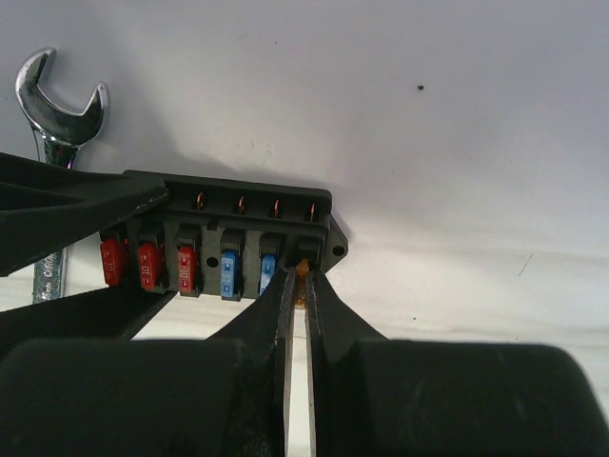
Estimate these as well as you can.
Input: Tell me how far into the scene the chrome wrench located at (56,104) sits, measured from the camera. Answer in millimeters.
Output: 152
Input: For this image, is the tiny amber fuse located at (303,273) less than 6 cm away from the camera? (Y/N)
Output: N
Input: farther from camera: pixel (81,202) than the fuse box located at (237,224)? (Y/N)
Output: N
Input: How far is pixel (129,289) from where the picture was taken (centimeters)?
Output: 16.3
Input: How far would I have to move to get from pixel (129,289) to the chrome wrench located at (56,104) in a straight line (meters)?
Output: 0.083
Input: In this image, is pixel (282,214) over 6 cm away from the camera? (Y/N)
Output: Y
